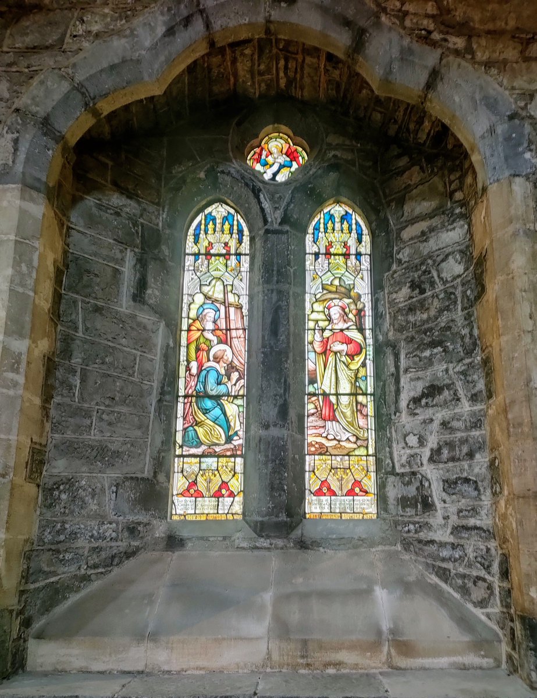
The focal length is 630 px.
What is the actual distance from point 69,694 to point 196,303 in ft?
8.79

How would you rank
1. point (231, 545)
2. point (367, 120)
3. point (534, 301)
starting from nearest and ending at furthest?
point (534, 301) → point (231, 545) → point (367, 120)

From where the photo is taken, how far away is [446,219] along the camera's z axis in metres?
4.34

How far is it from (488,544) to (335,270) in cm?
225

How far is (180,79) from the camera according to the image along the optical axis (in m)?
4.59

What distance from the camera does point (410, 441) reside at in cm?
416

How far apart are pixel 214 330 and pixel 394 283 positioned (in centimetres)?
136

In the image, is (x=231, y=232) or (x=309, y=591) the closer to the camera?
(x=309, y=591)

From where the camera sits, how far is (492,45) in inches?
154

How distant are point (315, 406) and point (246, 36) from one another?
252 cm

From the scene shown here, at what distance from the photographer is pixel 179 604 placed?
3.59 metres

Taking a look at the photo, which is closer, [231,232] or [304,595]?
[304,595]

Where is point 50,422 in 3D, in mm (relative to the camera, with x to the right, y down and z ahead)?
(-1316, 444, 3805)

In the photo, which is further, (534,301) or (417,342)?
(417,342)

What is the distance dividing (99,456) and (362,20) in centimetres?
321

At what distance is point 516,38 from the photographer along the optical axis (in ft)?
12.8

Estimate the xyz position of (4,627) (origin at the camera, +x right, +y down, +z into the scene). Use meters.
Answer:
(-1.35, 1.42, 3.22)

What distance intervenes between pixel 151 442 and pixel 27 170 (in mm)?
1868

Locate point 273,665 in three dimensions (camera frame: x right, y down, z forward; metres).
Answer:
(0.02, 1.68, 3.34)

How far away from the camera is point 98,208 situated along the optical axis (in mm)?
4398

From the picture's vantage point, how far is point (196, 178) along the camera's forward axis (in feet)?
16.2

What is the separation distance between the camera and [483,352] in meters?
3.79

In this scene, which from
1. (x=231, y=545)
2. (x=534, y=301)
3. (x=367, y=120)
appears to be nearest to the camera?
(x=534, y=301)
